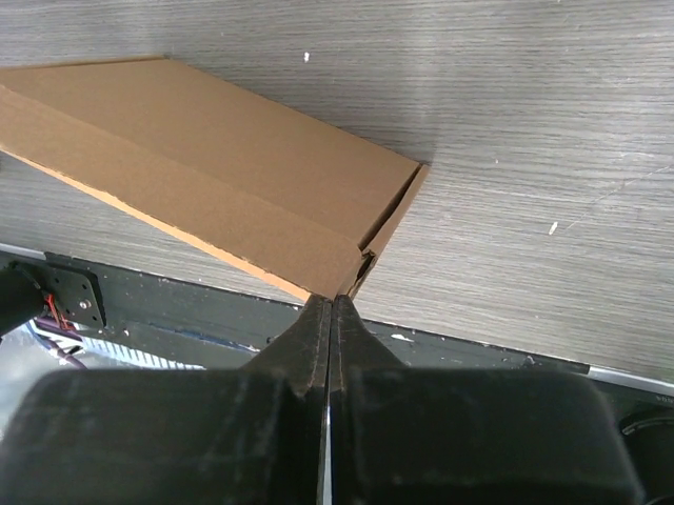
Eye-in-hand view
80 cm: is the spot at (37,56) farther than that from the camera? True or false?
False
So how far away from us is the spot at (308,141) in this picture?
About 23.1 cm
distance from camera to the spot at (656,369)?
About 26.6 cm
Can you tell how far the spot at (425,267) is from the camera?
About 29.2 cm
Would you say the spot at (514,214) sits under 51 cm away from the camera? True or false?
True
